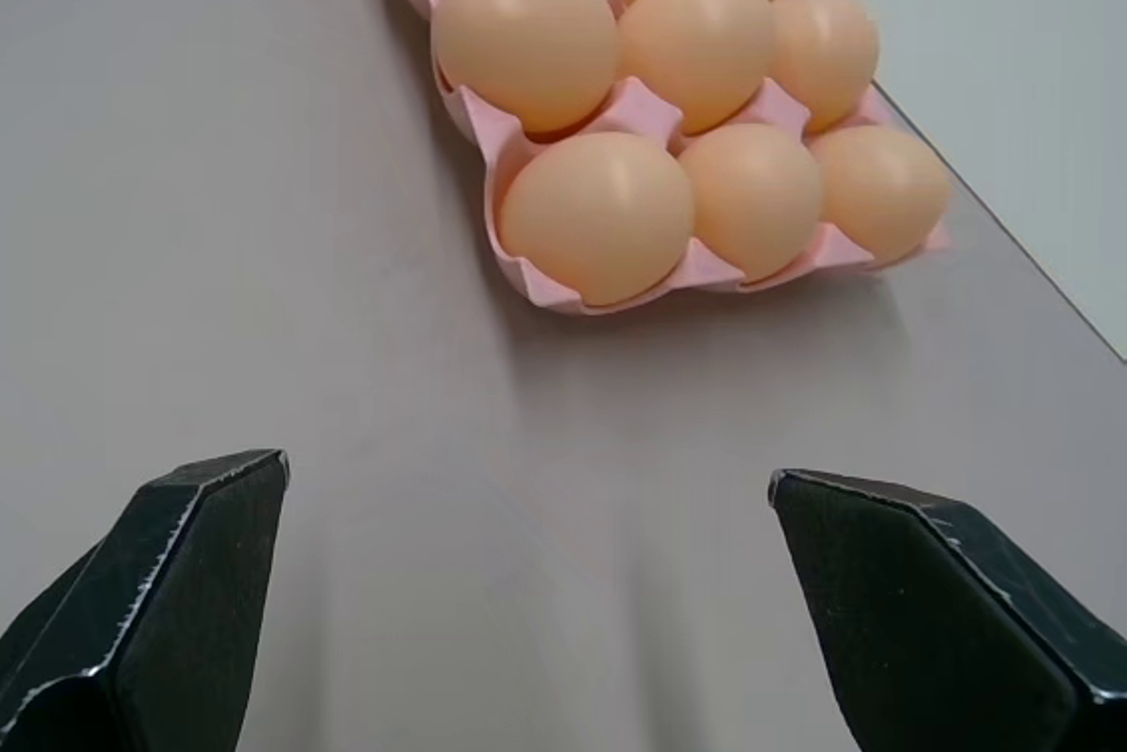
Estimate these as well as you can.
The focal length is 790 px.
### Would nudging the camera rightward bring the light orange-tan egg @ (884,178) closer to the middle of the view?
yes

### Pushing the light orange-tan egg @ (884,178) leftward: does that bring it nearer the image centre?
yes

